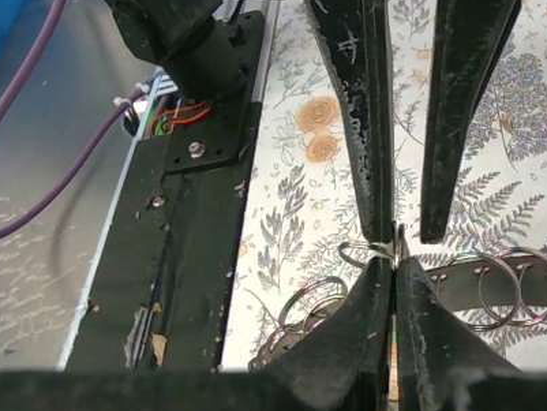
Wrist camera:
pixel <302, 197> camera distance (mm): 461
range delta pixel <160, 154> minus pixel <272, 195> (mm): 81
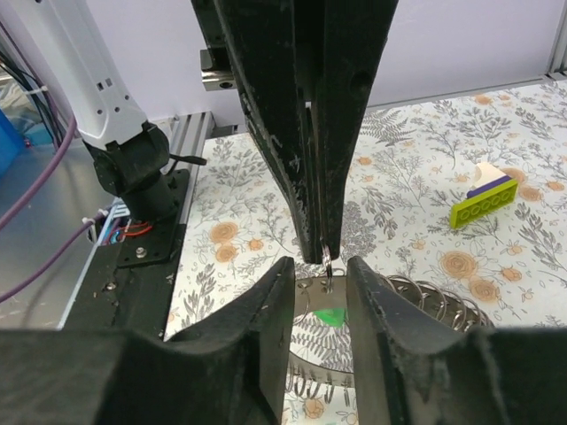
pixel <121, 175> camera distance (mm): 483
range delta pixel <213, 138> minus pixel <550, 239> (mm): 350
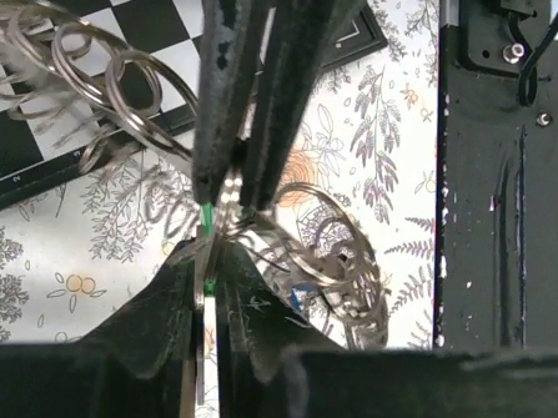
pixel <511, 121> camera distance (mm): 405
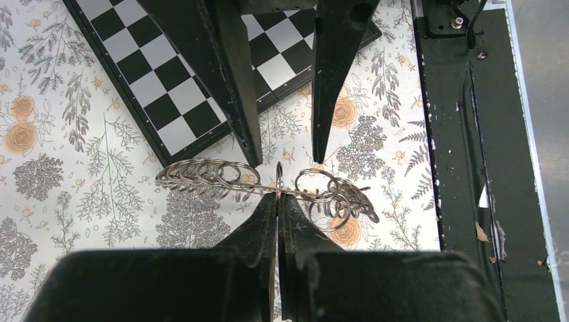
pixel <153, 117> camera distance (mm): 349
